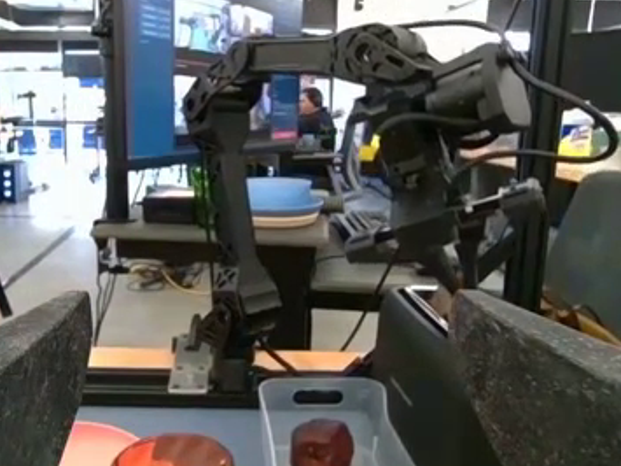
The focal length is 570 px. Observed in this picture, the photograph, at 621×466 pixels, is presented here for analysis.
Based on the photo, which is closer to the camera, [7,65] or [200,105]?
[200,105]

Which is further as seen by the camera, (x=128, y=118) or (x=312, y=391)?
(x=128, y=118)

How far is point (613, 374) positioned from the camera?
77 mm

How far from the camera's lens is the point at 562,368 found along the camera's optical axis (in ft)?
0.270

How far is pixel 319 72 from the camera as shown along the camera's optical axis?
0.568 meters

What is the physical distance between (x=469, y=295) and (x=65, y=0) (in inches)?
227.92

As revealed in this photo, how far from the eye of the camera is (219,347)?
729 mm

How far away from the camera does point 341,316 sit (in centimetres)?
107.3

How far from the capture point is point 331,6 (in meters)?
5.380

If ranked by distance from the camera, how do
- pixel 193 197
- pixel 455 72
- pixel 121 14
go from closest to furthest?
pixel 455 72 < pixel 121 14 < pixel 193 197

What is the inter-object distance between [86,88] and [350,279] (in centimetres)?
476.6

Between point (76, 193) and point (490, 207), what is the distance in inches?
208.66

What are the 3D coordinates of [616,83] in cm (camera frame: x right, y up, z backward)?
(177.4, 88.2, -360.2)

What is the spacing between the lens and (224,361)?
733 millimetres

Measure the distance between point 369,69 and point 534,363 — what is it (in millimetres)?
462

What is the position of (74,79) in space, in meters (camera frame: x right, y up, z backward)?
(-2.213, 1.440, -5.018)

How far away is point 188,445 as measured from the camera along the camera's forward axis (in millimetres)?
435

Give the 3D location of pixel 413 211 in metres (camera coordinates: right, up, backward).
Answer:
(0.090, 0.020, -0.532)

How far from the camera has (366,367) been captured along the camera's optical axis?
75.1 cm

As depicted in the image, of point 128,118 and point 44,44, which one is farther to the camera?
point 44,44

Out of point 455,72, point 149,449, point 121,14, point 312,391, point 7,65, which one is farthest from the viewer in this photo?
point 7,65

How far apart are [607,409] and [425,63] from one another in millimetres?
467

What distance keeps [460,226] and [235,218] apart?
28.2 cm
